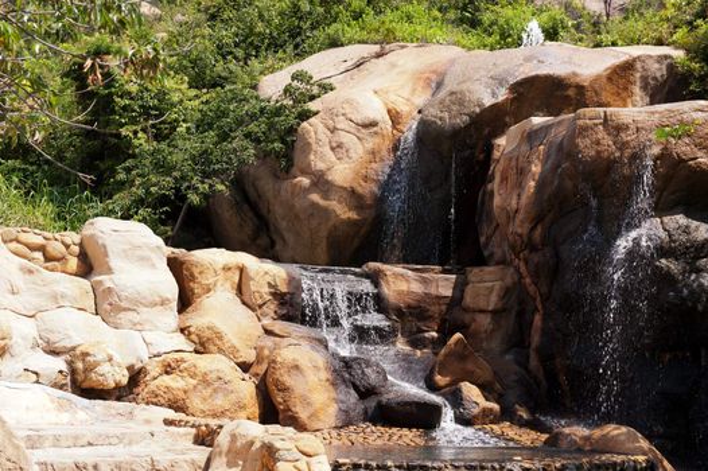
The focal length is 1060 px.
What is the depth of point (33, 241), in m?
11.58
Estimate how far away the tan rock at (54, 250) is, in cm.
1160.2
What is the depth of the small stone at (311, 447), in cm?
691.8
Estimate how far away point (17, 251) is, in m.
11.48
